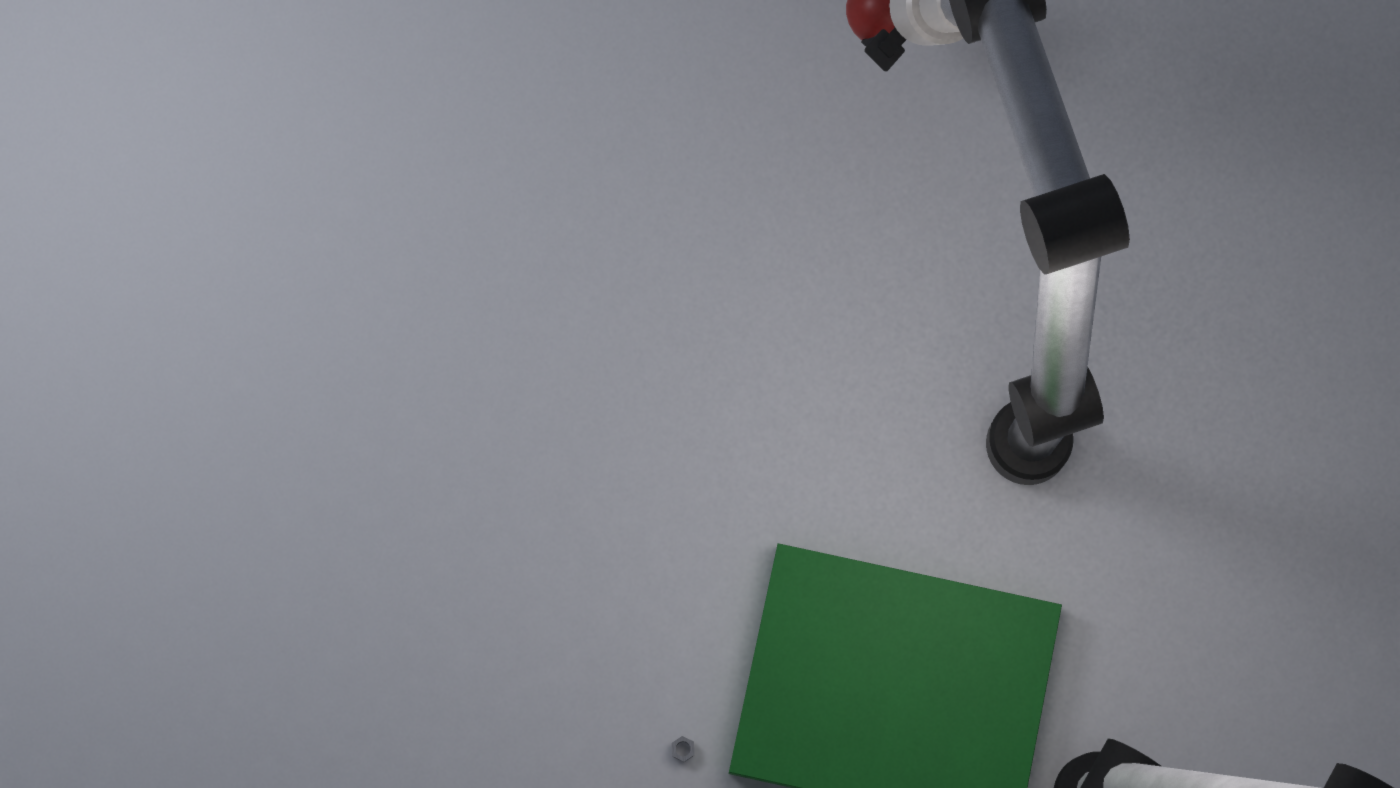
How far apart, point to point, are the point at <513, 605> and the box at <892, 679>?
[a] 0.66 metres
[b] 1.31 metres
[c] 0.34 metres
[c] 0.34 metres
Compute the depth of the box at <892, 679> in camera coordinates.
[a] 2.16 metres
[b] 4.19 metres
[a] 2.16 metres
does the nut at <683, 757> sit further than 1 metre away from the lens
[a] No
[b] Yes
[b] Yes
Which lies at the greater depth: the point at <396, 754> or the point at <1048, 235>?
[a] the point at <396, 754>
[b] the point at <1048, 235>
[a] the point at <396, 754>
